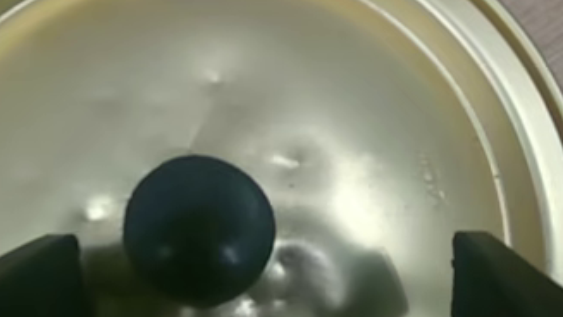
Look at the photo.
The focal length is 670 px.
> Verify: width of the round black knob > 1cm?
yes
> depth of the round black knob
10.7cm
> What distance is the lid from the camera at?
14.7cm
